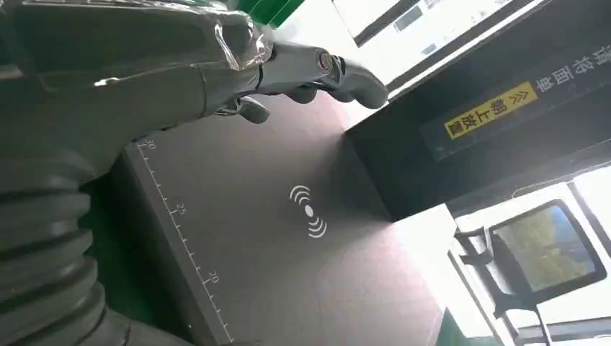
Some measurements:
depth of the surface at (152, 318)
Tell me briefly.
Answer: 0.178 meters from the camera.
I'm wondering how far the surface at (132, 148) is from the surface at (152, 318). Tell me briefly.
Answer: About 0.103 meters.
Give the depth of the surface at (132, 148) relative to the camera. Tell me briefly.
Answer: It's 0.192 meters away.
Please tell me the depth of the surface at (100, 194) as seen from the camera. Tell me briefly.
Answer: Somewhere near 0.185 meters.
